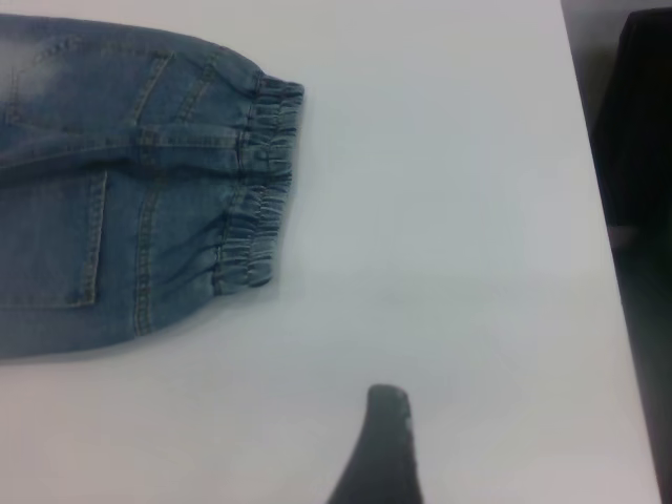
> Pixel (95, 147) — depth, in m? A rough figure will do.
roughly 0.50 m
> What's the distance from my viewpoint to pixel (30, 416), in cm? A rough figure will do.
roughly 43 cm
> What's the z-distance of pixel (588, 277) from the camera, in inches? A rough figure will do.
roughly 19 in
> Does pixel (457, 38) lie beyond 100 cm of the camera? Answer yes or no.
no
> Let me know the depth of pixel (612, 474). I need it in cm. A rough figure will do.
roughly 40 cm
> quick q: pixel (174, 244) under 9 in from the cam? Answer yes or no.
no
